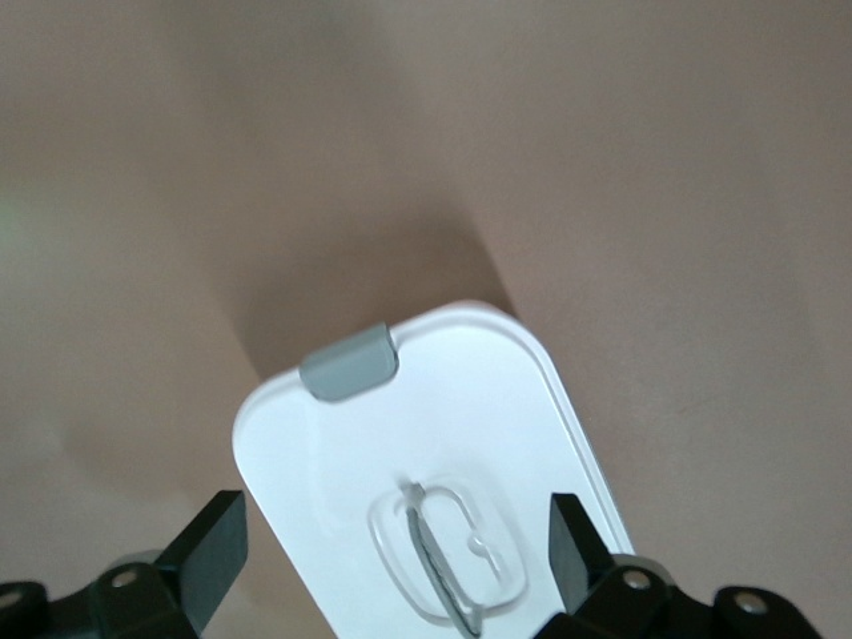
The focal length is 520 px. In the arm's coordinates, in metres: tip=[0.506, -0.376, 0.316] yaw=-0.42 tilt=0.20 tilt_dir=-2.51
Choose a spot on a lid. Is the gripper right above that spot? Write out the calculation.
Lid: at (398, 438)
Spot straight below the gripper: (440, 355)
Error right in the image ≈ -0.029 m
Error up in the image ≈ -0.059 m
Image right, in the arm's axes = (cos(yaw), sin(yaw)) = (cos(-0.42), sin(-0.42)) = (0.913, -0.408)
Image up, in the arm's axes = (-sin(yaw), cos(yaw)) = (0.408, 0.913)
Move = error right × image right + error up × image up = -0.029 × (0.913, -0.408) + (-0.059) × (0.408, 0.913) = (-0.051, -0.042) m
Target = tip + move = (0.506, -0.376) + (-0.051, -0.042) = (0.455, -0.418) m
Length of the move = √((-0.051)² + (-0.042)²) = 0.066 m
Lined up (within 0.02 m)? 0.066 ≥ 0.02, so no
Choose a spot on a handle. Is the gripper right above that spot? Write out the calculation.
Handle: at (433, 561)
Spot straight below the gripper: (440, 355)
Error right in the image ≈ -0.006 m
Error up in the image ≈ -0.147 m
Image right, in the arm's axes = (cos(yaw), sin(yaw)) = (cos(-0.42), sin(-0.42)) = (0.913, -0.408)
Image up, in the arm's axes = (-sin(yaw), cos(yaw)) = (0.408, 0.913)
Move = error right × image right + error up × image up = -0.006 × (0.913, -0.408) + (-0.147) × (0.408, 0.913) = (-0.065, -0.132) m
Target = tip + move = (0.506, -0.376) + (-0.065, -0.132) = (0.441, -0.508) m
Length of the move = √((-0.065)² + (-0.132)²) = 0.147 m
Lined up (within 0.02 m)? 0.147 ≥ 0.02, so no
